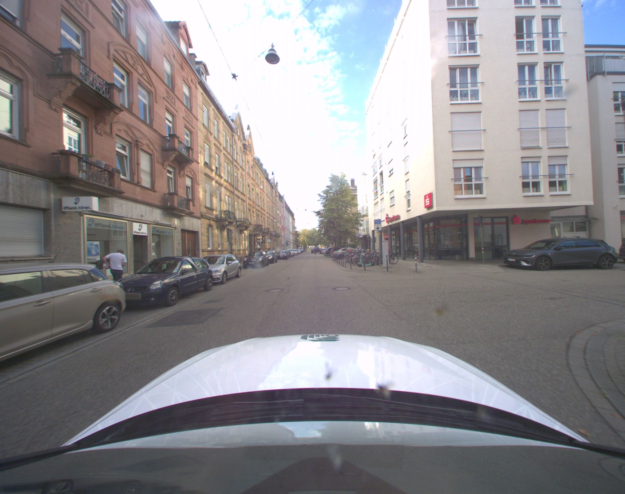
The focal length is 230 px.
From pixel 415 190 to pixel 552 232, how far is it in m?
11.4

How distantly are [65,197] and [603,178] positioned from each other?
29366mm

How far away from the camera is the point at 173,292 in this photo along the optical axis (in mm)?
6930

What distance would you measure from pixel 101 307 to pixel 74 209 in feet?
20.3

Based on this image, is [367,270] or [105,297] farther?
[367,270]

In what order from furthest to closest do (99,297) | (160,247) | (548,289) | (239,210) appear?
(239,210) > (160,247) > (548,289) > (99,297)

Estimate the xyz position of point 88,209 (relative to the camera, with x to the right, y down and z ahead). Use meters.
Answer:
(-8.21, -1.28, 8.39)

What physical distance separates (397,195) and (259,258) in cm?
1292

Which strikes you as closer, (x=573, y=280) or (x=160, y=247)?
(x=573, y=280)

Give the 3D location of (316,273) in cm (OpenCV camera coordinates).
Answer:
(-4, 162, 1363)

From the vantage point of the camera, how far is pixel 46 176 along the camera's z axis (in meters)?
7.87

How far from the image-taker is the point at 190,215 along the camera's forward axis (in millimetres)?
16854

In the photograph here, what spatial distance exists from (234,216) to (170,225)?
933cm

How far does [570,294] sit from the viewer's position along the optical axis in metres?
6.32

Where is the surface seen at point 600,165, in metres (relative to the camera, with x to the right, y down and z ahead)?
(19.08, -5.32, 15.75)

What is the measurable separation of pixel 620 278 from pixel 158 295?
15.6 metres

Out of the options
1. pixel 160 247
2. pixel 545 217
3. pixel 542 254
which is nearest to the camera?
pixel 542 254

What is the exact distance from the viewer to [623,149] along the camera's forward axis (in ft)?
8.17

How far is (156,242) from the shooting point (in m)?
15.1

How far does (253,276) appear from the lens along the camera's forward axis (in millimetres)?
14069

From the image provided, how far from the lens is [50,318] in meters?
3.81

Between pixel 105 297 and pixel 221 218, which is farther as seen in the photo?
pixel 221 218

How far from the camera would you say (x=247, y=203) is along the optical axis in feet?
109
